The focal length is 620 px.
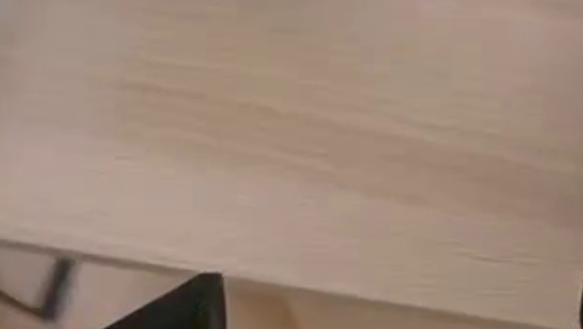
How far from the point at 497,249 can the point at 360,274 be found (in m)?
0.045

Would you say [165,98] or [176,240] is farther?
[165,98]

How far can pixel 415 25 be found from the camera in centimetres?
22.7

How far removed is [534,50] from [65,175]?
169 millimetres

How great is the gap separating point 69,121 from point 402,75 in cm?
11.4

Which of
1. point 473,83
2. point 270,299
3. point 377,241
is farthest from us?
point 270,299

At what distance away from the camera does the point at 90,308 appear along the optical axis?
1.100 feet

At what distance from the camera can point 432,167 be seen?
0.205 m

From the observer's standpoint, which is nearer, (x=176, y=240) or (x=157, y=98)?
(x=176, y=240)

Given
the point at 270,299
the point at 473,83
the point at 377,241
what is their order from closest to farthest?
the point at 377,241
the point at 473,83
the point at 270,299

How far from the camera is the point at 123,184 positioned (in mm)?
205

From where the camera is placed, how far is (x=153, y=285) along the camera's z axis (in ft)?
1.108

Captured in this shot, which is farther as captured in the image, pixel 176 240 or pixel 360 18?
pixel 360 18

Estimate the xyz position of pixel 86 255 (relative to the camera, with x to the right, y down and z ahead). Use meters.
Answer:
(-0.063, 0.028, 0.198)

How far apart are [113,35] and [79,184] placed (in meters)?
0.057

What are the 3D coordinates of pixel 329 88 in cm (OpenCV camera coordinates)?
(1.4, -2.6, 21.8)

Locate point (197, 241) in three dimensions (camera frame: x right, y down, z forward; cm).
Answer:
(-2.8, 2.4, 19.6)

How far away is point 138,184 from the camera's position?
8.06 inches

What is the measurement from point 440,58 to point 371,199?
0.061 m

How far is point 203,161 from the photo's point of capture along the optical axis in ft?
0.682

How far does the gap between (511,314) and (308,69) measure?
0.352 feet

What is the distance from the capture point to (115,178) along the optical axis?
20.6cm

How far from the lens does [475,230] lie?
0.640 ft
